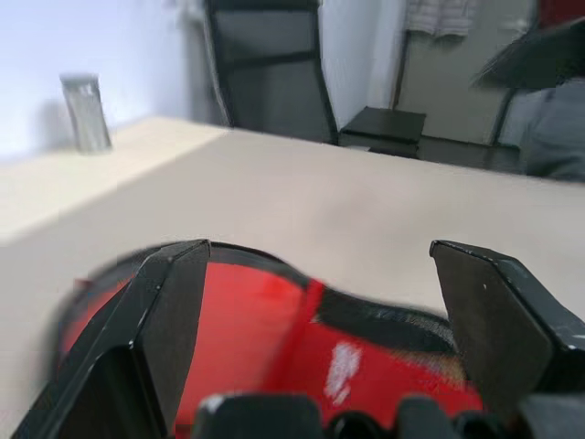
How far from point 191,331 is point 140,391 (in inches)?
0.89

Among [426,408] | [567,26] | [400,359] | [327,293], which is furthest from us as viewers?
[327,293]

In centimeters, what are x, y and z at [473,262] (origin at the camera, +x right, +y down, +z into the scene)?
(4.0, 0.9, 8.0)

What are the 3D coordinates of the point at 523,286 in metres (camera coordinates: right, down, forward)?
(0.044, 0.012, 0.068)

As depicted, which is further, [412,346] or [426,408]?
[412,346]

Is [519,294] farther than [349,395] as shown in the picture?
No

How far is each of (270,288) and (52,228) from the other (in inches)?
10.51

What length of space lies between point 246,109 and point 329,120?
0.266m

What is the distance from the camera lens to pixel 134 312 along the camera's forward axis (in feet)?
0.204

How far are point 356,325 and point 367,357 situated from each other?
0.120 ft

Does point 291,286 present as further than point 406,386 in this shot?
Yes

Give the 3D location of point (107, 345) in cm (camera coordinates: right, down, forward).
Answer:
(-3.0, 2.0, 5.7)

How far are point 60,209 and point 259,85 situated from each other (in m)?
0.617

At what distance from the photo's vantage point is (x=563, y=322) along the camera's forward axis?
0.200 ft

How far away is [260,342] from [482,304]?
0.640 feet

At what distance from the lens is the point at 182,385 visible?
7.5cm

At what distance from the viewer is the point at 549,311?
6.3 cm

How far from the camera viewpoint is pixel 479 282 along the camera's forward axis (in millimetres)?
79

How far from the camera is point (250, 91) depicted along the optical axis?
2.989 feet

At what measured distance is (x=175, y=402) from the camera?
0.070 m

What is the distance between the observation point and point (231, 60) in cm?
86.7

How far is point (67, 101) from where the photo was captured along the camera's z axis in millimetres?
626

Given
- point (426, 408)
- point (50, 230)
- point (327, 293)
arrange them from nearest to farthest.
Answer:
point (426, 408), point (327, 293), point (50, 230)
